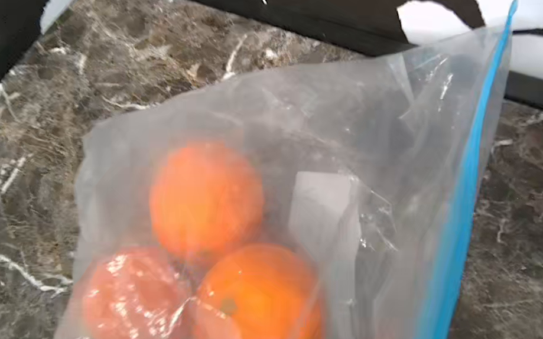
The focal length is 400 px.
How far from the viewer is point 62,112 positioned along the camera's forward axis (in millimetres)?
428

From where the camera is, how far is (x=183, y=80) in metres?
0.388

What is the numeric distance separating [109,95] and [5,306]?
0.202 meters

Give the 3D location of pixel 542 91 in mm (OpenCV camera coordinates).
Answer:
(200, -54, 289)

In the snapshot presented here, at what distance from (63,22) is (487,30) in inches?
18.80

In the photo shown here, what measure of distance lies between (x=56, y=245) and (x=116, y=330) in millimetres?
147

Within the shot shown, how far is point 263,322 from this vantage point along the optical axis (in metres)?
0.213

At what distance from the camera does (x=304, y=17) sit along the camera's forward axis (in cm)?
39.4

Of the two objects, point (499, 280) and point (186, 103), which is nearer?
point (499, 280)

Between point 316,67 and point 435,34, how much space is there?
10.1cm

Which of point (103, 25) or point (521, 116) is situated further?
point (103, 25)

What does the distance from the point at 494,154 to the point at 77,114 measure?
15.28 inches

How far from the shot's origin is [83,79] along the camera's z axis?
17.27 inches

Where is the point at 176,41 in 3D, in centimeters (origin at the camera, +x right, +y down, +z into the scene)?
(-10.0, -12.6, 41.6)

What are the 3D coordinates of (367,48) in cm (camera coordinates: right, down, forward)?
(8.4, -9.8, 34.2)

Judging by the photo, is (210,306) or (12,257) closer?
(210,306)

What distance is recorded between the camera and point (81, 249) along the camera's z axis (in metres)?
0.338

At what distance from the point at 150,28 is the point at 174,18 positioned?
0.030 meters

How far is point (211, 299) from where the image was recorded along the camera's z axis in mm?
225

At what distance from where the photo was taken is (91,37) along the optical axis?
0.467m

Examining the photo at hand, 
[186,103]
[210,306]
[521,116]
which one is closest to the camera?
[210,306]

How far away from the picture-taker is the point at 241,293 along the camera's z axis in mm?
220

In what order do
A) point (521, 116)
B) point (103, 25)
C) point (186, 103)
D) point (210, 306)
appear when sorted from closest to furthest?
point (210, 306)
point (521, 116)
point (186, 103)
point (103, 25)
